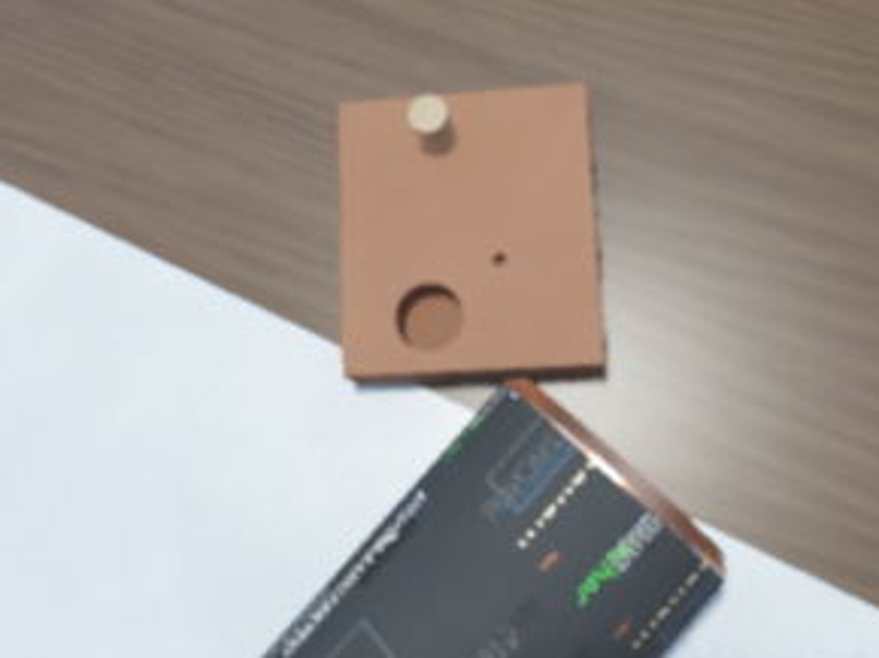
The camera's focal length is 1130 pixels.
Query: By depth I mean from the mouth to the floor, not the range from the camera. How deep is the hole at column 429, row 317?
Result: 17 millimeters
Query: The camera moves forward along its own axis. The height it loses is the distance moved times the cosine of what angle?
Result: 12 deg
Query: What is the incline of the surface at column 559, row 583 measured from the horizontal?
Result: 11 deg
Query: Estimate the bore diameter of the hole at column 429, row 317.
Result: 20 millimeters
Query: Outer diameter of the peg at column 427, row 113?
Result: 11 millimeters
